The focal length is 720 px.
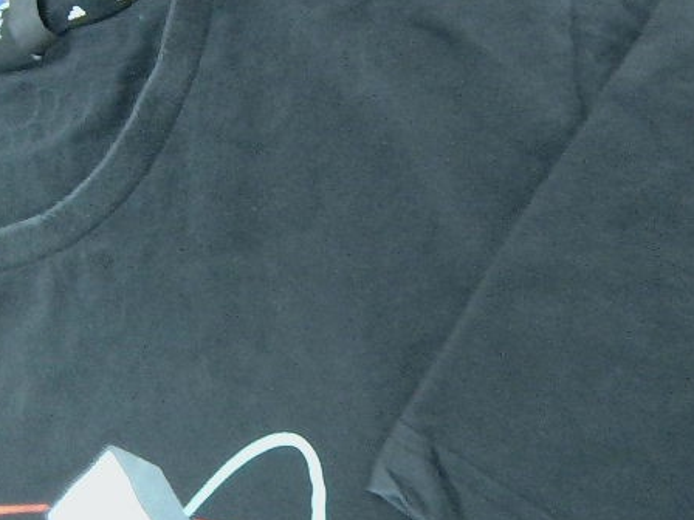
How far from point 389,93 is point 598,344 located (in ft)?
0.338

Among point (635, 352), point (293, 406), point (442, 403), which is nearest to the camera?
point (635, 352)

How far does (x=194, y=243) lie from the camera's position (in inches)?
10.05

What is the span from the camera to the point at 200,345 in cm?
25.3

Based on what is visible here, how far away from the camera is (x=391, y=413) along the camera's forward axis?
230mm

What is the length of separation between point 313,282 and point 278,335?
2.2cm

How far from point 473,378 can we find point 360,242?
5.7 cm

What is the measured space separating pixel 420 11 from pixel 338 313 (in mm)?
103

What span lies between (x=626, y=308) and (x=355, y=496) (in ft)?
0.342

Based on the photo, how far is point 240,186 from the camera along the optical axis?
0.823 ft

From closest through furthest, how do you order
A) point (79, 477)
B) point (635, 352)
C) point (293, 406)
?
point (635, 352), point (293, 406), point (79, 477)

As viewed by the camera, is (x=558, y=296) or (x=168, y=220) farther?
(x=168, y=220)

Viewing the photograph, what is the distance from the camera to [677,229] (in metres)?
0.198

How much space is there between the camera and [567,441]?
203mm

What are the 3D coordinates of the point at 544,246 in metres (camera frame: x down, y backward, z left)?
(-0.004, -0.210, -0.058)

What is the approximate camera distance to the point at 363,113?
0.779ft

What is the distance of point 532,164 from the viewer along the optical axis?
0.718ft

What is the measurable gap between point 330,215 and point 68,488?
0.464 feet

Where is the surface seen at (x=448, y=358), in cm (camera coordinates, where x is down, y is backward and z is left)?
(3.0, -21.8, -3.1)

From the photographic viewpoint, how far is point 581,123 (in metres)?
0.215

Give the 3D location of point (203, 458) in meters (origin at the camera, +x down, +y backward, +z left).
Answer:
(0.069, -0.251, 0.050)

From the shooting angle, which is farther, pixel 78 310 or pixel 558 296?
pixel 78 310

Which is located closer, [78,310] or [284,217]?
[284,217]
